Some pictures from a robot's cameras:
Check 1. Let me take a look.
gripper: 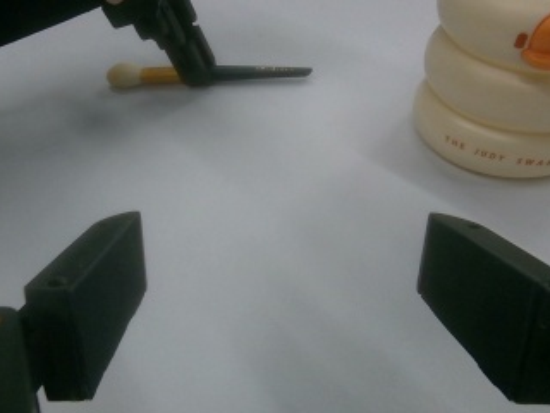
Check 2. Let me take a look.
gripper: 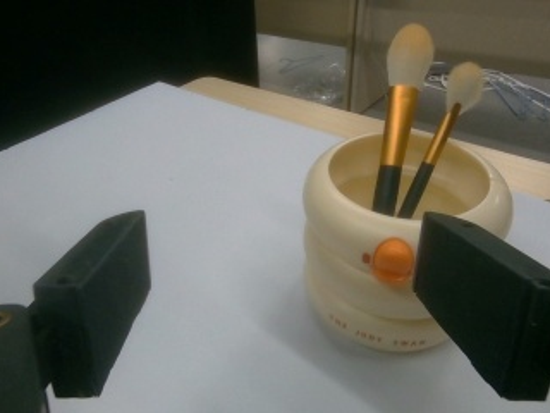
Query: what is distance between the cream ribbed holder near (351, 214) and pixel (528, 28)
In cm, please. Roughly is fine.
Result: About 145 cm.
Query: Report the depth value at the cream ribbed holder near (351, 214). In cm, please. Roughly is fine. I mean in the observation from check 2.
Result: About 18 cm.
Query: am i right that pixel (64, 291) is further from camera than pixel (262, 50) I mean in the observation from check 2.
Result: Nope.
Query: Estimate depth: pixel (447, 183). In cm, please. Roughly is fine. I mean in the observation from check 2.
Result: About 23 cm.
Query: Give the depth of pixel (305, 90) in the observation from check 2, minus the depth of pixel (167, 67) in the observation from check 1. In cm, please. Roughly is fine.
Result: 171 cm.
